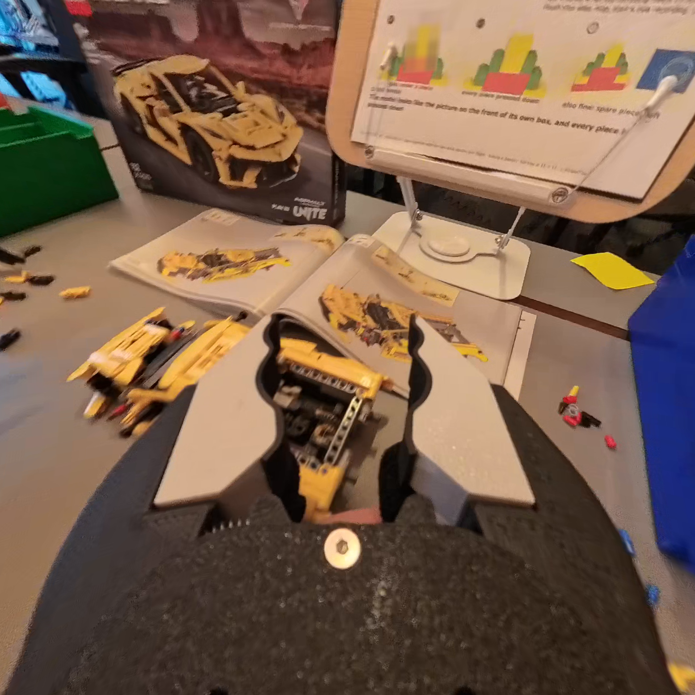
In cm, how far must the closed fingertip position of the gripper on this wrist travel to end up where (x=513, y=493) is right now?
10.8

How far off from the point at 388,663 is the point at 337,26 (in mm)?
469

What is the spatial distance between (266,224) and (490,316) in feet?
1.195

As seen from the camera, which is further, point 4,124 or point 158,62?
point 4,124

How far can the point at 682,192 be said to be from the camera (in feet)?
7.066

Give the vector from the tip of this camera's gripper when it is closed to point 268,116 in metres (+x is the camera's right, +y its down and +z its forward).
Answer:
(-0.104, -0.289, 0.233)

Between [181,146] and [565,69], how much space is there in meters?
0.492

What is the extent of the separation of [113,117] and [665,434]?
78.3 centimetres

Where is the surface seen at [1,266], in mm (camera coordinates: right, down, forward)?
(-268, -63, 225)

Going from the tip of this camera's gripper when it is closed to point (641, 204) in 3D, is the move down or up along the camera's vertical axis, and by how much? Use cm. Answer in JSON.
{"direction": "up", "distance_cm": 10.5}

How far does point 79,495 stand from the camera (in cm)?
21.2

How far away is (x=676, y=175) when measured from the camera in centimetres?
23.1

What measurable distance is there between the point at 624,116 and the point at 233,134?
44.0 cm

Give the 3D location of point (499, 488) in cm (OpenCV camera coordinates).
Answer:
(3.3, 3.0, 6.2)

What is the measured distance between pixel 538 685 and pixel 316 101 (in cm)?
47.3

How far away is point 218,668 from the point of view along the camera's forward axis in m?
0.038

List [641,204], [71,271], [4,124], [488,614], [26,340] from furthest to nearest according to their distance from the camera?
[4,124] > [71,271] > [26,340] > [641,204] > [488,614]

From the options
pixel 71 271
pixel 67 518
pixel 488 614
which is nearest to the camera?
pixel 488 614

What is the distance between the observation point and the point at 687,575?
192 millimetres

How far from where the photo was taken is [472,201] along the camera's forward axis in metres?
2.115

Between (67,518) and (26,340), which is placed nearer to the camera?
(67,518)

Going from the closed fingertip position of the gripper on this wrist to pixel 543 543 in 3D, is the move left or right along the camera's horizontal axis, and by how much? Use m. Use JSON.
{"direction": "right", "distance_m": 0.037}

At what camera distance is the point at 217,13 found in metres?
0.331

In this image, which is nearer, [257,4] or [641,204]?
[641,204]

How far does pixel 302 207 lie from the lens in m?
0.454

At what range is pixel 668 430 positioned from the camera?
228mm

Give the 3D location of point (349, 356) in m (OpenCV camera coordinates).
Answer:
(0.002, 0.009, 0.280)
